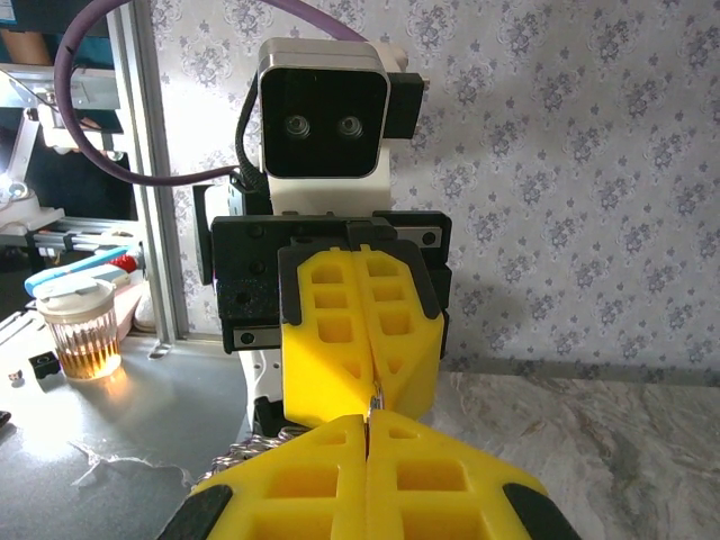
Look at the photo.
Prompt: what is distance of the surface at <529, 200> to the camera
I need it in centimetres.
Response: The surface at <529, 200> sits about 64.1 cm away.

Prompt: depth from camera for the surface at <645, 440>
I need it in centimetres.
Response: Looks like 58.8 cm.

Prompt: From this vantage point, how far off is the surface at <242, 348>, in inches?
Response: About 7.7 in from the camera.

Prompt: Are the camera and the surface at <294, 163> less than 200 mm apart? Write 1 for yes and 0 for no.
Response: 1

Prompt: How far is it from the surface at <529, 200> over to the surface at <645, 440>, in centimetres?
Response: 36.3 cm

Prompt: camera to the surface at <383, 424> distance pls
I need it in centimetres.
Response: The depth is 8.4 cm.

